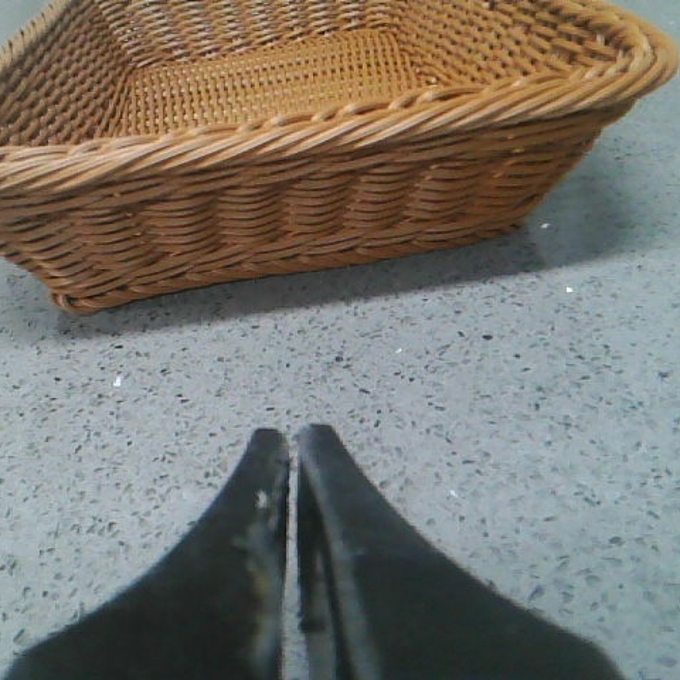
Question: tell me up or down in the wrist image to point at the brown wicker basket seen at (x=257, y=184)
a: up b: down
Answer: a

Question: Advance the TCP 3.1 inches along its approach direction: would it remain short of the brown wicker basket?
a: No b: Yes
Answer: b

